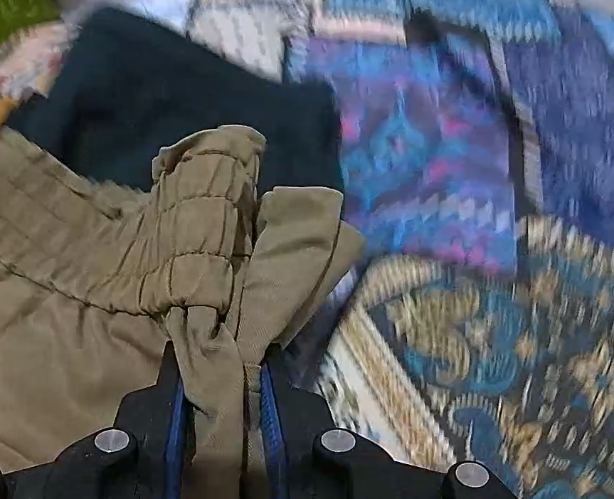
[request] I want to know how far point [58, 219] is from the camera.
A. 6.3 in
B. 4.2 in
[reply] A
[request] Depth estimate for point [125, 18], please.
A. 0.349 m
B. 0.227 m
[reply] B
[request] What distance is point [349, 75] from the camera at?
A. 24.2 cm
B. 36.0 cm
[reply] B
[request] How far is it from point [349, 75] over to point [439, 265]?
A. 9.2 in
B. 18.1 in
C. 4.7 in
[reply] A
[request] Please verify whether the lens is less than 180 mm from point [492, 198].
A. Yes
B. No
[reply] B
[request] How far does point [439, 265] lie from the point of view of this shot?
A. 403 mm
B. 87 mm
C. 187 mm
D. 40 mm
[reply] C
